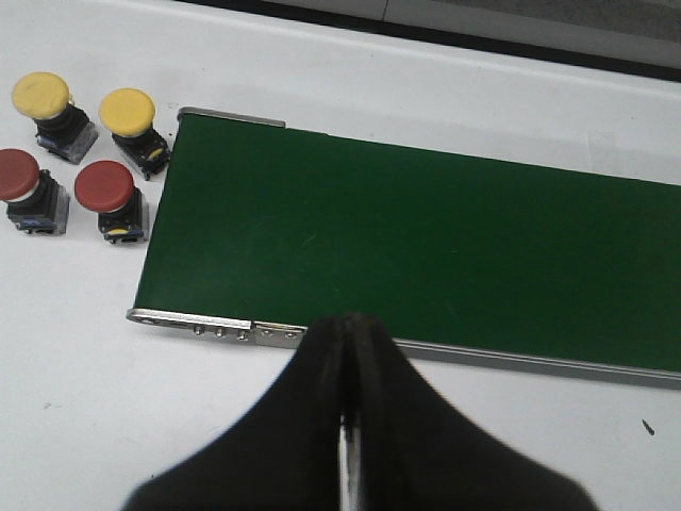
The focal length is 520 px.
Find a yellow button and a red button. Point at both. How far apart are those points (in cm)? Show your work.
Yellow button: at (126, 111), depth ≈ 37.6 cm
Red button: at (104, 185), depth ≈ 35.4 cm
Difference in the image plane ≈ 5.5 cm
Depth difference = 37.6 − 35.4 = 2.2 cm
Straight-line distance = √(difference in the image plane² + depth difference²) = √(5.5² + 2.2²) = 5.9 cm
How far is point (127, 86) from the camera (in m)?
0.468
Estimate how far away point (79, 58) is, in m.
0.472
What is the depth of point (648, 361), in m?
0.362
